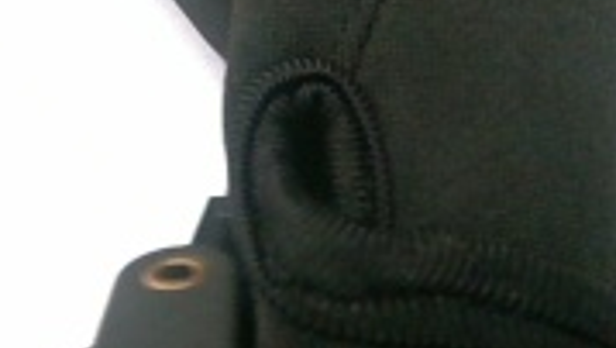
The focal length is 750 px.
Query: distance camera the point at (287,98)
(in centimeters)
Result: 7.1 cm.
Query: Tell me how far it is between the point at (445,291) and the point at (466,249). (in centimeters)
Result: 0.4 cm.
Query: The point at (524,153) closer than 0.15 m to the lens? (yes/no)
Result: Yes.
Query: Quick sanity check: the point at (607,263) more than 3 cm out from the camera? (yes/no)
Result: Yes.
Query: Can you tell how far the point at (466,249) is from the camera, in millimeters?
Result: 65 mm.
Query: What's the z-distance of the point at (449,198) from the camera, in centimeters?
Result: 6.8 cm.
